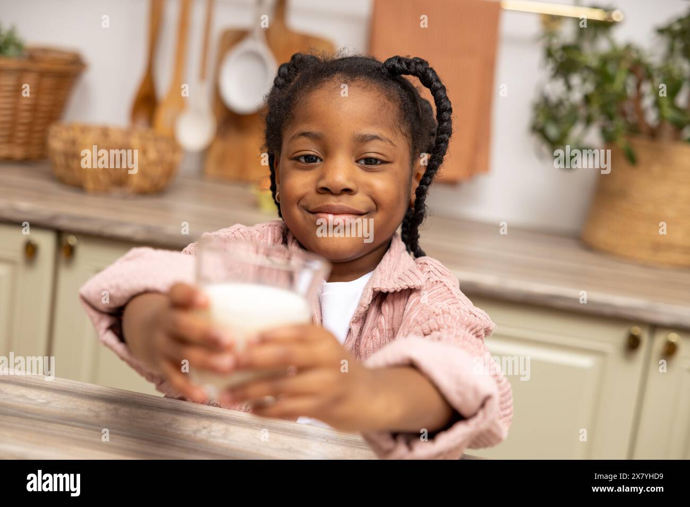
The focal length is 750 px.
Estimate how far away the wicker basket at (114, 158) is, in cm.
168.3
